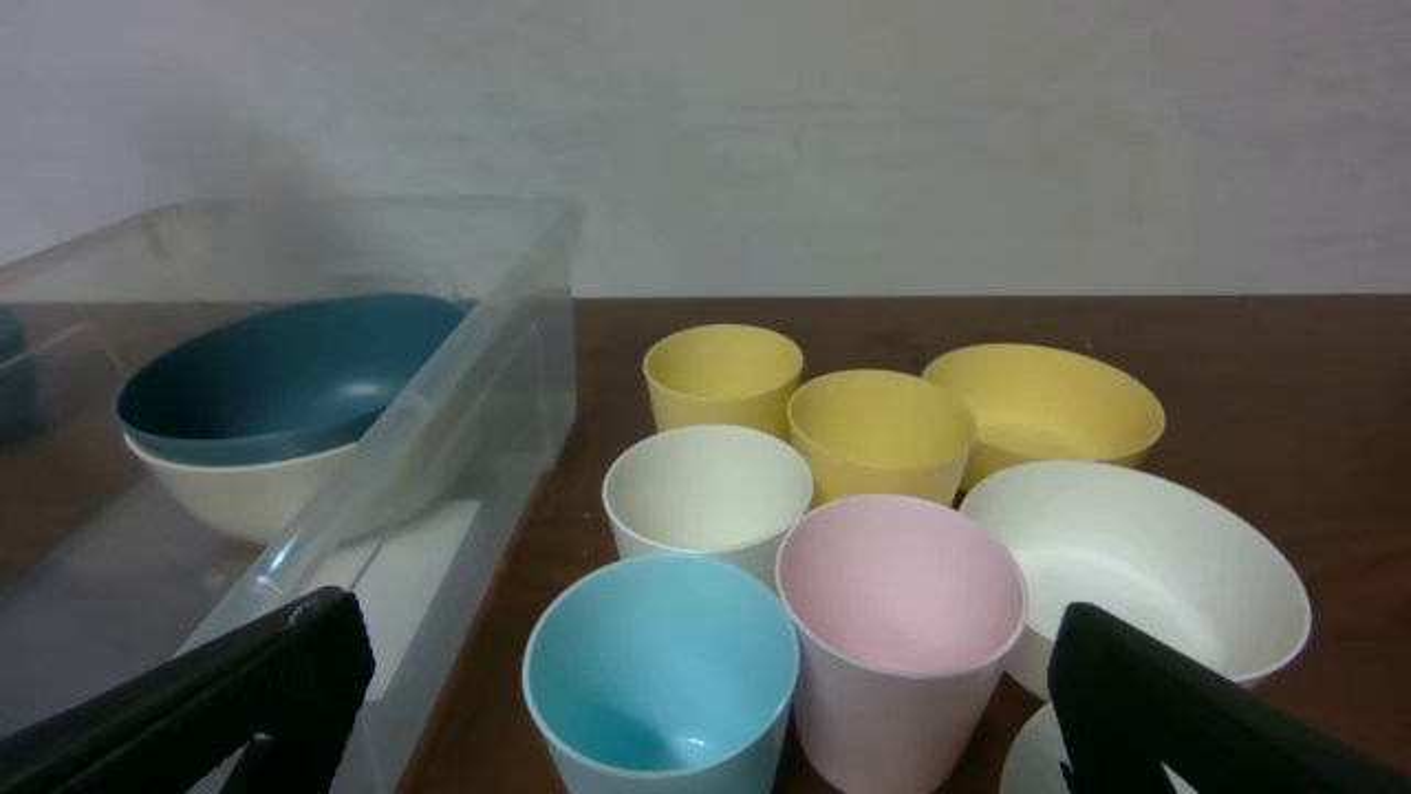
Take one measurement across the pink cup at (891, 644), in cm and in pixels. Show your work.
Real size: about 6.2 cm
Opposite edges: (802, 656), (1021, 627)
Size in the image = sqrt((1021 - 802)^2 + (656 - 627)^2) = 221 px
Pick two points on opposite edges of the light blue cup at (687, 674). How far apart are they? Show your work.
Real size: about 7.5 cm
Opposite edges: (523, 674), (796, 674)
Size in the image = 796 - 523 = 273 px
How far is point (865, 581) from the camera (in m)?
0.260
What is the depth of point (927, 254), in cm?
59.1
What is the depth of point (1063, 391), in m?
0.417
